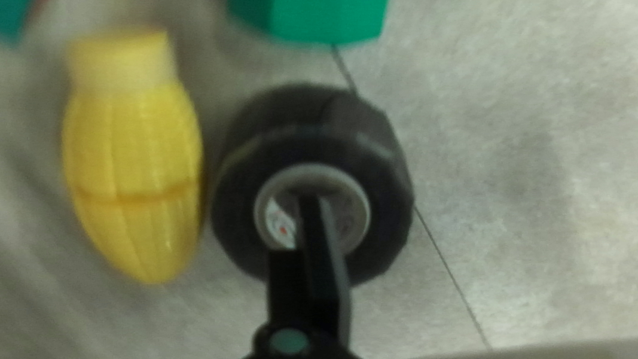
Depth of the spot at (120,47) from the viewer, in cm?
about 15.7 centimetres
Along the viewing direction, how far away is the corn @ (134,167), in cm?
about 16.2 centimetres
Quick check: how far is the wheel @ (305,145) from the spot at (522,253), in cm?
about 9.3 centimetres
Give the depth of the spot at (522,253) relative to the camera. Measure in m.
about 0.216 metres
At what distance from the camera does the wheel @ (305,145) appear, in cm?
about 16.5 centimetres
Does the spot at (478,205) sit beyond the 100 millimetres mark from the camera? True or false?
true
